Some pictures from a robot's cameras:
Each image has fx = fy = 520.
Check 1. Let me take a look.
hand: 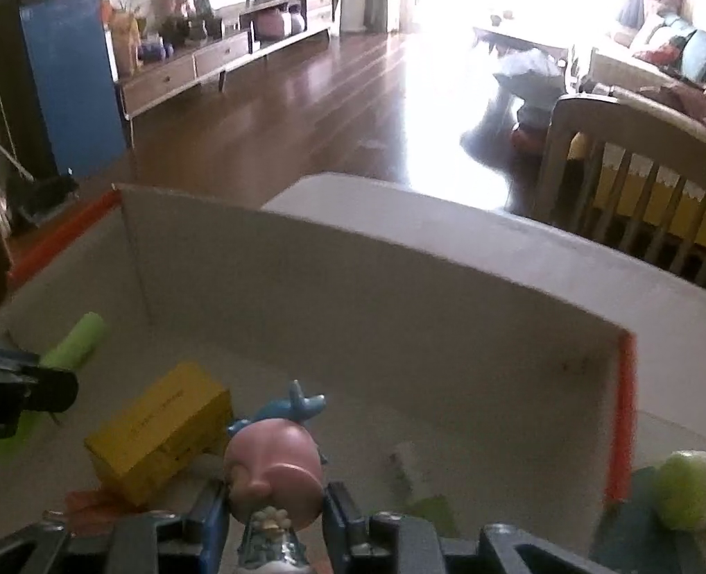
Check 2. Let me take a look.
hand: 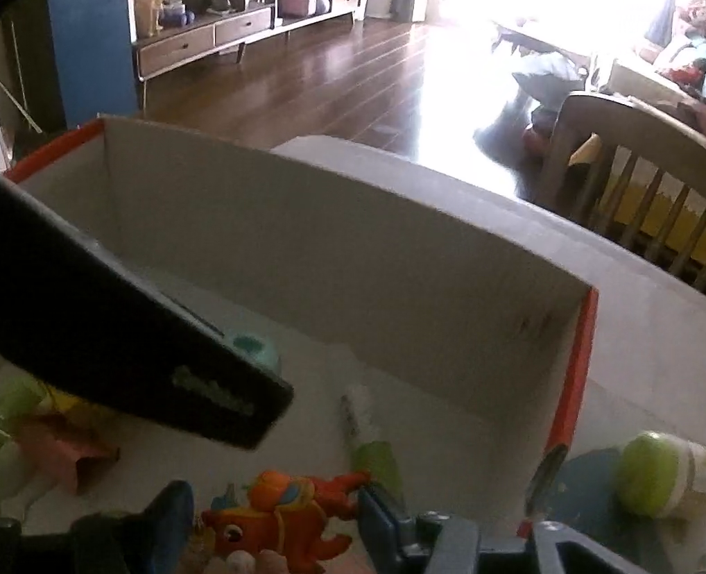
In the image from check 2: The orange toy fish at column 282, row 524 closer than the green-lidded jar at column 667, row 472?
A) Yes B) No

A)

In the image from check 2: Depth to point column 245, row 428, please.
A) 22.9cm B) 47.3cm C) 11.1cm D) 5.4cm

C)

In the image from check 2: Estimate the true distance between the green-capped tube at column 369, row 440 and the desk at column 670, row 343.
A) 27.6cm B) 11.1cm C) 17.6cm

A)

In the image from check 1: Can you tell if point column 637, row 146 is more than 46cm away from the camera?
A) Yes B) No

A)

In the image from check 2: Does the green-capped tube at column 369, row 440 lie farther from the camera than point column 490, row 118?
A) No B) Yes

A)

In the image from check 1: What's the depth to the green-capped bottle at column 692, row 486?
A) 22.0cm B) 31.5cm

A)

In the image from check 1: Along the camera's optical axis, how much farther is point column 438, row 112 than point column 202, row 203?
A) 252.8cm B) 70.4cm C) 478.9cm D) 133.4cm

A)

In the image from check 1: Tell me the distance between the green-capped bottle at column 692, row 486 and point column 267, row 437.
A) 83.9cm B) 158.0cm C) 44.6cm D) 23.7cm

D)

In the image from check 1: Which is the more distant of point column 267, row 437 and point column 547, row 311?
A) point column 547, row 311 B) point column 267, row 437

A)

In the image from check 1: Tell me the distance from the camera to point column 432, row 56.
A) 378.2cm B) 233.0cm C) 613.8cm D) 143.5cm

A)

